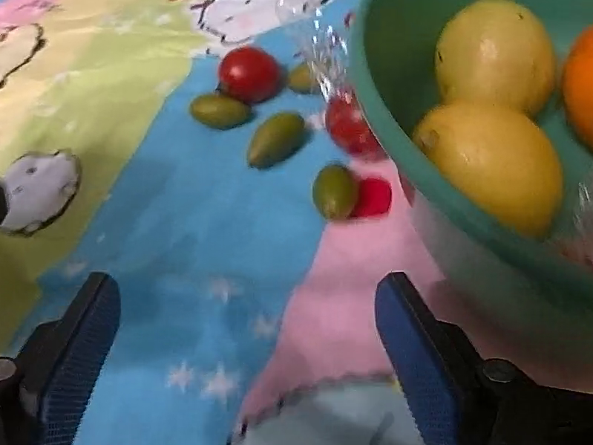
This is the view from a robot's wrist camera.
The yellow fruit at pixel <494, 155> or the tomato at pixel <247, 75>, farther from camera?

The tomato

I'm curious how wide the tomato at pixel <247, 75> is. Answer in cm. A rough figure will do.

~3 centimetres

